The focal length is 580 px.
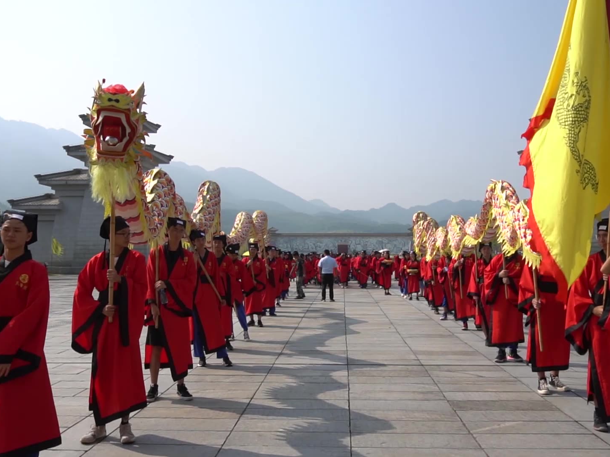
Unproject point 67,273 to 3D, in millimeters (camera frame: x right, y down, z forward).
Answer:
(-14472, 2723, 35616)

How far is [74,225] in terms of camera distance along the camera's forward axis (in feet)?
118

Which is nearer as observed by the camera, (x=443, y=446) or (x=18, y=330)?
(x=18, y=330)

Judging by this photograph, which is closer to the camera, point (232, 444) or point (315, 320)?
point (232, 444)

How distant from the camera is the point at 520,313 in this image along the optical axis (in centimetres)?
767

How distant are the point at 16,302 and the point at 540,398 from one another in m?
5.00

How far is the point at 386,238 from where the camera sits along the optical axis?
4857 centimetres

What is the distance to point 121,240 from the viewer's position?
16.8 feet

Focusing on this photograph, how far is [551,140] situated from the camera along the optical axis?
13.2ft

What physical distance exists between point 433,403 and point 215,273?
3.69 m

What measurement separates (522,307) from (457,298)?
566 cm

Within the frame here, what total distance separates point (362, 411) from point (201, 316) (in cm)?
290

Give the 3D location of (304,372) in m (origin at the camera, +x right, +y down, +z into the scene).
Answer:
(0.00, 1.82, 7.38)

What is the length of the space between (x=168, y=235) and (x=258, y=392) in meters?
1.98

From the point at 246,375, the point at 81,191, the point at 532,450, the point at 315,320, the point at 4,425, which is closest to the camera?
the point at 4,425

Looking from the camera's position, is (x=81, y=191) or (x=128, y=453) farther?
(x=81, y=191)

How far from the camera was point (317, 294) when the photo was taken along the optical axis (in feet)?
78.3

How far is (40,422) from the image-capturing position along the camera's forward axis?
3646mm

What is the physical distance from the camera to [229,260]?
9893 mm

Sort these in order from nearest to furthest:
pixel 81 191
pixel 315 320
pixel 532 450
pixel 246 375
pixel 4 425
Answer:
pixel 4 425
pixel 532 450
pixel 246 375
pixel 315 320
pixel 81 191

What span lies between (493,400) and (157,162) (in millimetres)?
29714

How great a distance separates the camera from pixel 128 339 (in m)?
4.82

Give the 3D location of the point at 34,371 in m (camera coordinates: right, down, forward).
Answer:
(-1.69, 0.89, 3.65)
